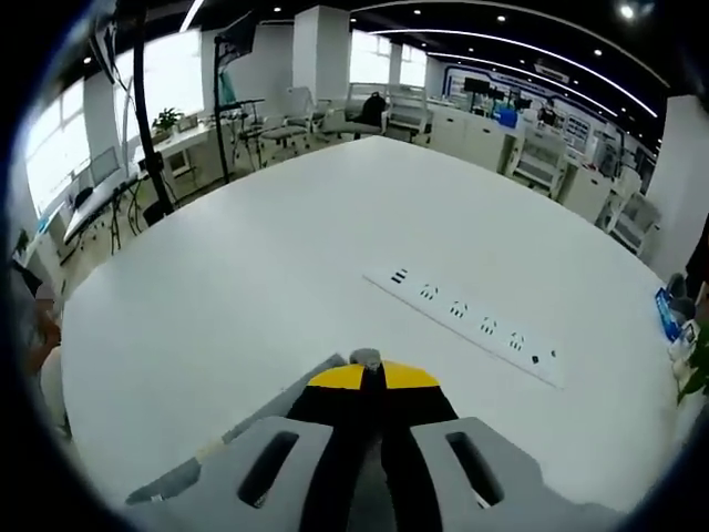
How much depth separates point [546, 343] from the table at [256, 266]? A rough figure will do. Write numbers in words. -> eighty-one millimetres
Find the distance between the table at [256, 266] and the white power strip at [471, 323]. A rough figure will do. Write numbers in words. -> two hundred eighty-two millimetres
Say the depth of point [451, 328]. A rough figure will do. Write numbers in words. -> two hundred thirty-seven millimetres
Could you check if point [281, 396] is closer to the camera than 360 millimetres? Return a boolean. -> true
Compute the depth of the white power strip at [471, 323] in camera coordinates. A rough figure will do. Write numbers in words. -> two hundred forty-two millimetres
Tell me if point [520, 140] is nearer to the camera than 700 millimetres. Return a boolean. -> false
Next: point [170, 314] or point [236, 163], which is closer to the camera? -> point [170, 314]
